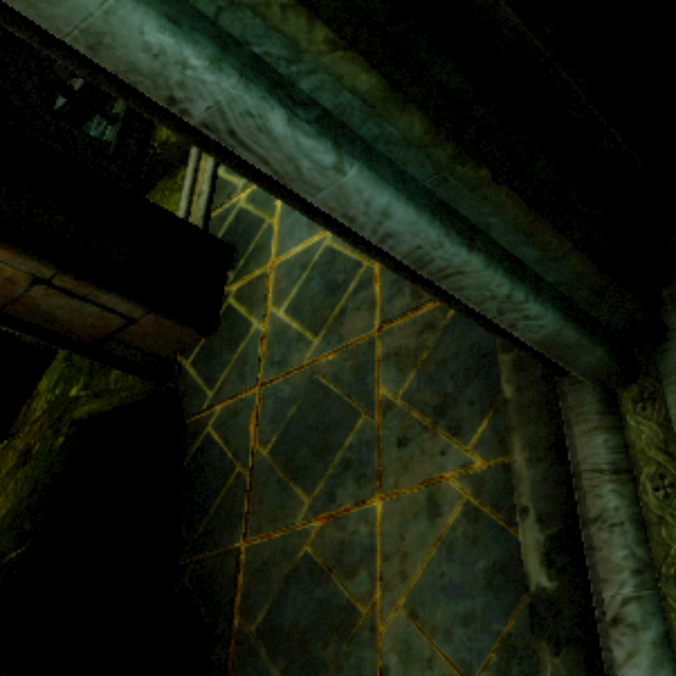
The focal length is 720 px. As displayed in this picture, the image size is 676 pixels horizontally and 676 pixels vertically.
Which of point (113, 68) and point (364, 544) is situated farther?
point (364, 544)

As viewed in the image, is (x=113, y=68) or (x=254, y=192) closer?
(x=113, y=68)

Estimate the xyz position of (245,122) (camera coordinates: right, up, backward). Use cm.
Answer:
(-16, 40, -132)

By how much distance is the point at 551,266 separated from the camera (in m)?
1.90

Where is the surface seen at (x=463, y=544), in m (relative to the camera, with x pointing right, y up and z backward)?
(0.56, -0.87, -3.20)

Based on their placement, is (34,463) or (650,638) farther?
(34,463)

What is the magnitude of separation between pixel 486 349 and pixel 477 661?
4.35 ft

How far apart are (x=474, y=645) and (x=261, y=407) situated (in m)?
2.12

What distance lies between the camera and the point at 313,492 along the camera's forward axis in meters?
4.05

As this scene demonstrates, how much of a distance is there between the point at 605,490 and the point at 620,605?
1.03ft

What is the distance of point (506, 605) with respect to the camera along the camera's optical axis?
296 centimetres

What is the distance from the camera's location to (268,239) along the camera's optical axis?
542 cm

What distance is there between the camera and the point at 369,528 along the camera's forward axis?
3649 millimetres

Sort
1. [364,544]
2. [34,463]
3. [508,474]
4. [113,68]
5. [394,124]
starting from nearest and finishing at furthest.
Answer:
[113,68] < [394,124] < [508,474] < [364,544] < [34,463]

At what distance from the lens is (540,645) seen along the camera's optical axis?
8.01 ft

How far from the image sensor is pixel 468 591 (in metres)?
3.11

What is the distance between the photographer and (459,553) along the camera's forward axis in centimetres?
320

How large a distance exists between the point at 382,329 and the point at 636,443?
2080 mm

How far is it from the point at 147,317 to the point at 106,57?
4161mm

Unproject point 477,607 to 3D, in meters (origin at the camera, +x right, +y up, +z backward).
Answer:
(0.59, -1.08, -3.05)

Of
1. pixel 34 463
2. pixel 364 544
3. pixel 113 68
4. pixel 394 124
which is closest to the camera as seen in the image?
pixel 113 68

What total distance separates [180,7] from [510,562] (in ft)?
8.25

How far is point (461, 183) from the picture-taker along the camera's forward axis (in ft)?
5.22
